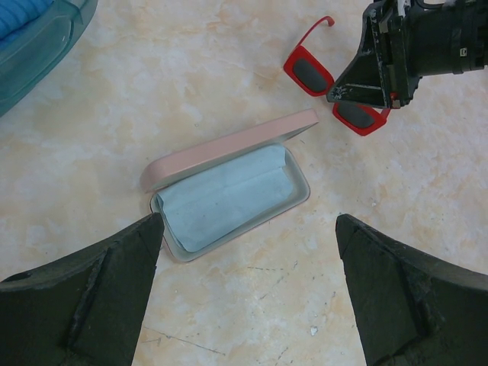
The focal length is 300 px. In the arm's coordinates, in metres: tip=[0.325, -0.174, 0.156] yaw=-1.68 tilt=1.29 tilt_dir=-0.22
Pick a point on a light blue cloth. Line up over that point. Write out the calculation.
Light blue cloth: at (225, 198)
Spot straight below the gripper: (198, 260)
Error right in the image ~ 0.023 m
Error up in the image ~ 0.062 m
Image right, in the arm's axes = (cos(yaw), sin(yaw)) = (cos(-1.68), sin(-1.68)) = (-0.109, -0.994)
Image up, in the arm's axes = (-sin(yaw), cos(yaw)) = (0.994, -0.109)
Move = error right * image right + error up * image up = 0.023 * (-0.109, -0.994) + 0.062 * (0.994, -0.109) = (0.059, -0.030) m
Target = tip + move = (0.325, -0.174) + (0.059, -0.030) = (0.384, -0.204) m
Length of the move = sqrt(0.059**2 + (-0.030)**2) = 0.066 m
Lined up to begin with (within 0.02 m)? 0.066 >= 0.02, so no
